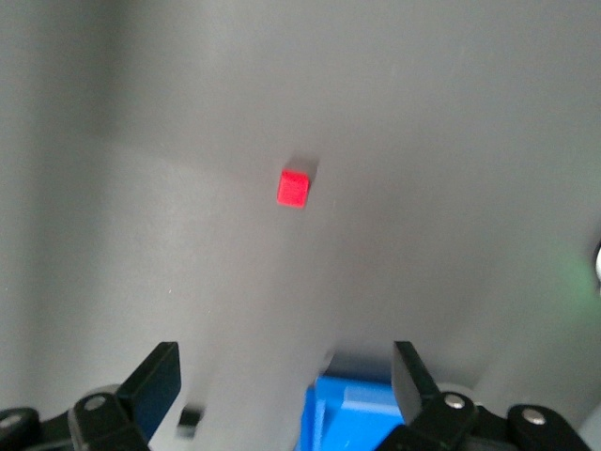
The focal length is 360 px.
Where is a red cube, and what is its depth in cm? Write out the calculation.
Location: (293, 190)
Endpoints: (290, 205), (296, 172)
Apparent span = sqrt((296 - 290)^2 + (205 - 172)^2) = 34 px
Actual span: about 4.5 cm
Distance = focal length * actual span / apparent span = 360 * 4.5 / 34 = 47.6 cm
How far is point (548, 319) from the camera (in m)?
0.640
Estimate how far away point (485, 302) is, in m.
0.615
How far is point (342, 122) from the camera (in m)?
0.469
